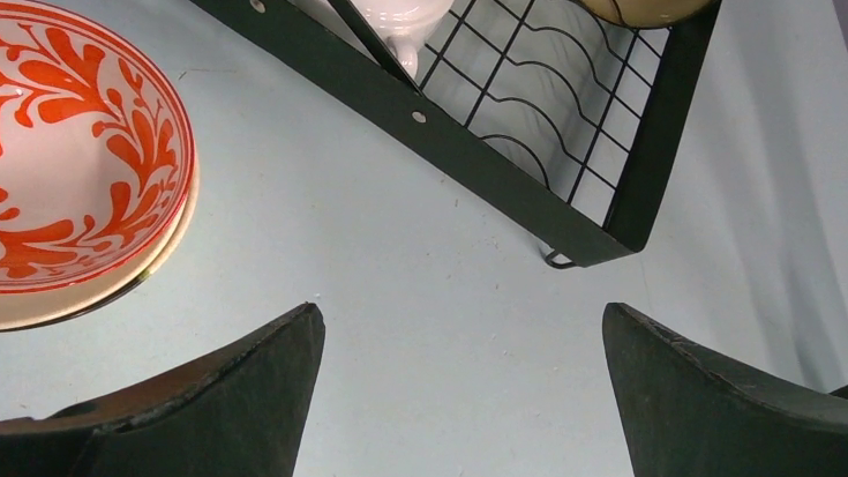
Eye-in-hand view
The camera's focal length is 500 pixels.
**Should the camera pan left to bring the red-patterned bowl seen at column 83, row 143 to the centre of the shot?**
yes

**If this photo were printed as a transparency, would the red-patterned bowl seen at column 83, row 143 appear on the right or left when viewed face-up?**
left

